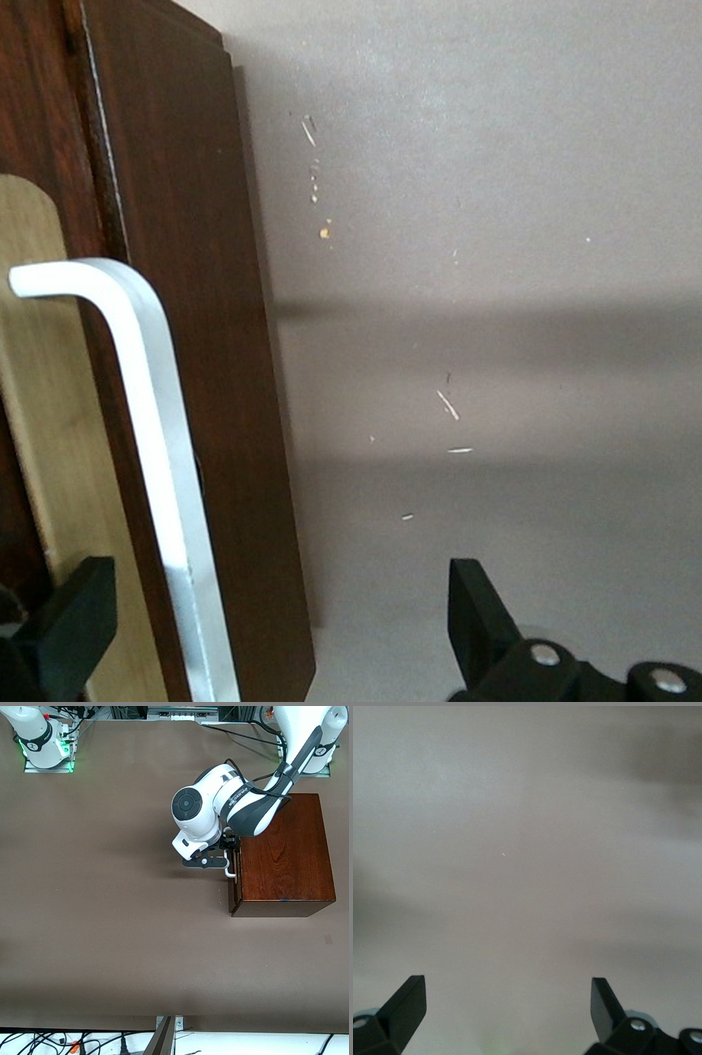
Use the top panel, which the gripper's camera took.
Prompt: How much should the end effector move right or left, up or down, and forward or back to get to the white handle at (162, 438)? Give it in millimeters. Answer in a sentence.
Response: I'd say 27 millimeters left, 46 millimeters up and 26 millimeters back.

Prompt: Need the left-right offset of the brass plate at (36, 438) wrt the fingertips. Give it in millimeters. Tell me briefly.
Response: Just about 56 millimeters left.

